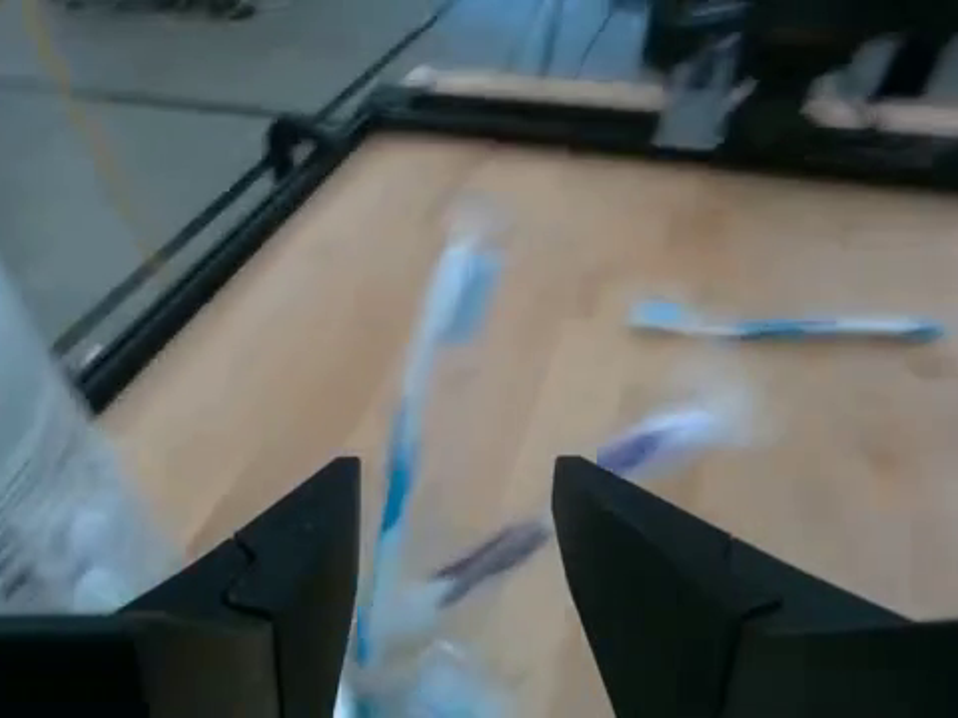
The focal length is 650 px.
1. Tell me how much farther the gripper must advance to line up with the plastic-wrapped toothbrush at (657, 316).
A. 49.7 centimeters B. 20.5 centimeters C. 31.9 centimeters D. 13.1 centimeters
C. 31.9 centimeters
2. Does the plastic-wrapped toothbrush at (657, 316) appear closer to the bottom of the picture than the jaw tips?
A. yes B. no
B. no
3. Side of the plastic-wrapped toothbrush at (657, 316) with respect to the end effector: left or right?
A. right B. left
A. right
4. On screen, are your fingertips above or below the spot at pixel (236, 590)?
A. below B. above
B. above
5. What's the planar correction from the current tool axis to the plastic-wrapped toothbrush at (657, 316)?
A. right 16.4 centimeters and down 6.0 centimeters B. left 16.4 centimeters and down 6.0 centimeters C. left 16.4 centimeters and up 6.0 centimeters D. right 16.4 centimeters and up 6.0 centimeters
A. right 16.4 centimeters and down 6.0 centimeters
